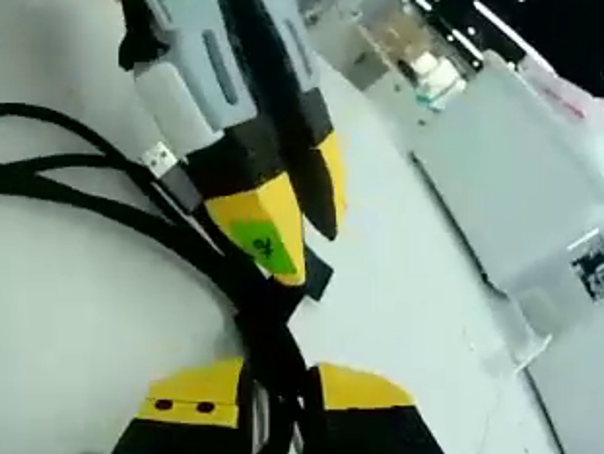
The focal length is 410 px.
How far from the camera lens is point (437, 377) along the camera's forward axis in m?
0.289

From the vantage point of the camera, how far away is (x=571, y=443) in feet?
1.530

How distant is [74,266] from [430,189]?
769mm

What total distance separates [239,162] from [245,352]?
7.6 centimetres

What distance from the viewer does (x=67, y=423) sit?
0.283 ft

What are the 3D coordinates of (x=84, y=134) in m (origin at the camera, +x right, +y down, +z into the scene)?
(-0.089, -0.035, 0.148)

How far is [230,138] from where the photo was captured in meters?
0.131

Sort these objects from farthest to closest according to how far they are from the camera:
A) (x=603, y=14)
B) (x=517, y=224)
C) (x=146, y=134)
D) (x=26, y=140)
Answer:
(x=603, y=14)
(x=517, y=224)
(x=146, y=134)
(x=26, y=140)

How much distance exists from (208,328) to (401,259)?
0.863 ft

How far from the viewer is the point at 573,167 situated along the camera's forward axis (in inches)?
22.81

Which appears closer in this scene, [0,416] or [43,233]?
[0,416]

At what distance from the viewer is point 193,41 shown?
0.384 feet

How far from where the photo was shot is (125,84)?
193 mm

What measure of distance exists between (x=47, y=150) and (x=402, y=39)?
4521 millimetres

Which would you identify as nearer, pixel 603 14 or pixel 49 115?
pixel 49 115

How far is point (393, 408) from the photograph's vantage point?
0.084 metres

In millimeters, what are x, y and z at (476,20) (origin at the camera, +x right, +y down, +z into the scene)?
(2389, -2690, 4645)

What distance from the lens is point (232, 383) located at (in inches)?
3.76

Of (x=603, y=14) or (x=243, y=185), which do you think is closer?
(x=243, y=185)

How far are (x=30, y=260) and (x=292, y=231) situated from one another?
9.3 cm

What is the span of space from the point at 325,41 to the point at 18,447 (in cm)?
397.4

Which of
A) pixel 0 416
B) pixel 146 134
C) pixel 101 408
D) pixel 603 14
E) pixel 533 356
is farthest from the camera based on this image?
pixel 603 14

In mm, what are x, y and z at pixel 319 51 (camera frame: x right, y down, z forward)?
(175, -1667, 3661)
